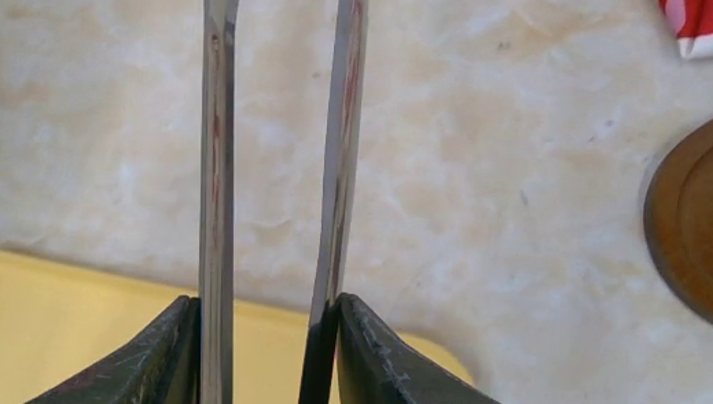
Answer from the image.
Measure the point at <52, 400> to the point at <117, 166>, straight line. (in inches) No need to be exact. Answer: approx 11in
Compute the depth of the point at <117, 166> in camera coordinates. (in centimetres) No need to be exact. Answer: About 34cm.
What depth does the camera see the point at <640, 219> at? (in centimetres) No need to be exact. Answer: Close to 30cm.
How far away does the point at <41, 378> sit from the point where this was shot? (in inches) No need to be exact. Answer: Approximately 12in.
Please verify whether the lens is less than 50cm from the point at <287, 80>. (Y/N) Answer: Y
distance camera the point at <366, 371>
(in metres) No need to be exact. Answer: Somewhere near 0.10m.
